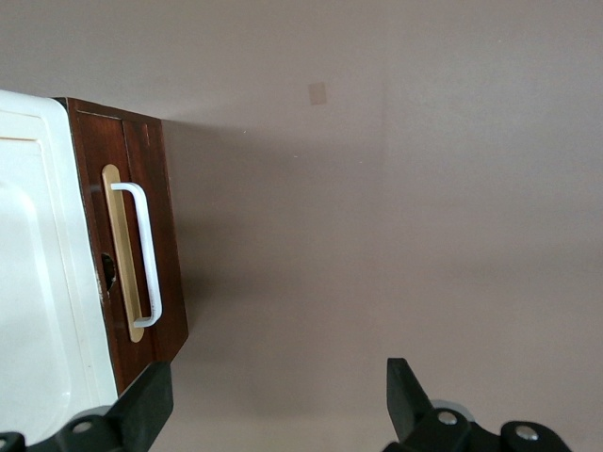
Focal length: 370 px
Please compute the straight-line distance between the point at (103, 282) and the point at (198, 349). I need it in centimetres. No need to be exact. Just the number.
28
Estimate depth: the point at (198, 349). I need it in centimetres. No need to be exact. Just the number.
61
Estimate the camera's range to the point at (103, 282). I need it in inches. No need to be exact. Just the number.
15
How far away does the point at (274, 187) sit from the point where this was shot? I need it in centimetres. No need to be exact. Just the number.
55
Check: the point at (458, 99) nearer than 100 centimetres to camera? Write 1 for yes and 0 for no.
1
